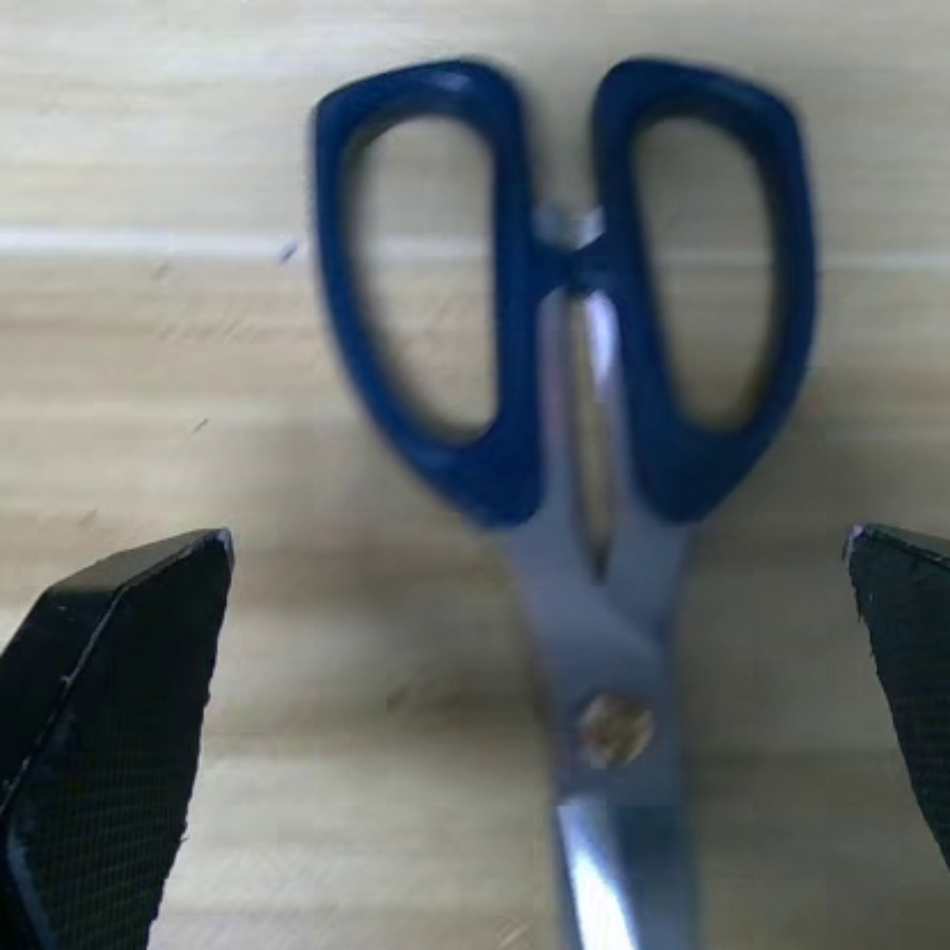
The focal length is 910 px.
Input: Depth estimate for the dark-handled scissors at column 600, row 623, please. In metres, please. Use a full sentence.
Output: The dark-handled scissors at column 600, row 623 lies at roughly 0.131 metres from the camera.
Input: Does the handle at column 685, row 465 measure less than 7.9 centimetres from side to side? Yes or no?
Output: yes
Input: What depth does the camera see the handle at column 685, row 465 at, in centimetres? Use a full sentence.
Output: From the viewpoint of this photo, the handle at column 685, row 465 is 13.9 centimetres away.
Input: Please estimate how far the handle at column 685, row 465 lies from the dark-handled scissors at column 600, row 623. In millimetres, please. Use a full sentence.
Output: The actual distance between the handle at column 685, row 465 and the dark-handled scissors at column 600, row 623 is close to 28 millimetres.
